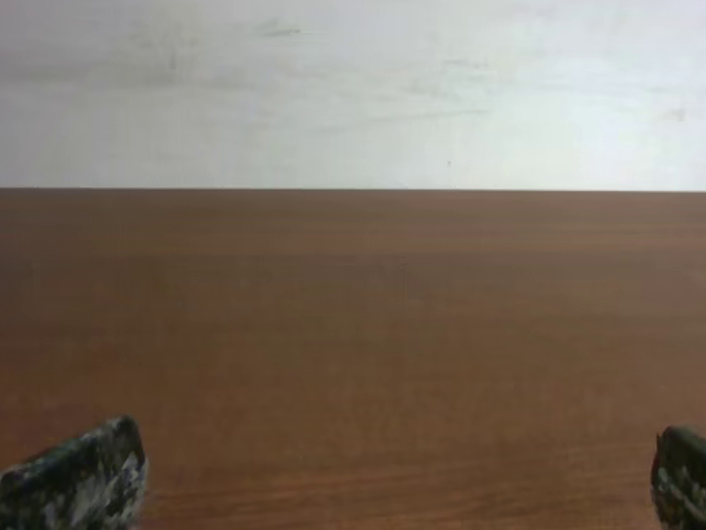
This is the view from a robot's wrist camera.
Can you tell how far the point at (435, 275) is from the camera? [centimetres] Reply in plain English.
The point at (435, 275) has a depth from the camera of 46.9 cm.
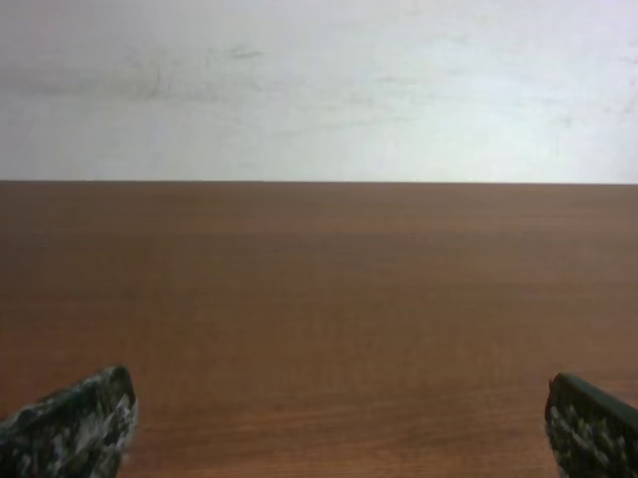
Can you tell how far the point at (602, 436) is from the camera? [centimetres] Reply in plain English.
The point at (602, 436) has a depth from the camera of 7.4 cm.
